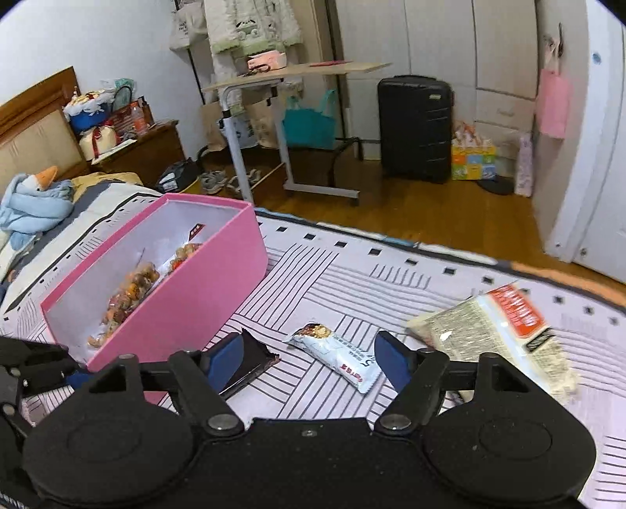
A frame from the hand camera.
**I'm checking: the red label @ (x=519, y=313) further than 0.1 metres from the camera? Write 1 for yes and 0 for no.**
1

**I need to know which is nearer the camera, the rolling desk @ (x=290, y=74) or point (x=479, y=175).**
The rolling desk @ (x=290, y=74).

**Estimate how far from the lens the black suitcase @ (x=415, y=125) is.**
Approximately 1.195 metres.

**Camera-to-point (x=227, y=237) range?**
Approximately 0.326 metres.

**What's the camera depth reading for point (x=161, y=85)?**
Approximately 1.359 metres.

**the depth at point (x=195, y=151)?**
Approximately 1.785 metres.

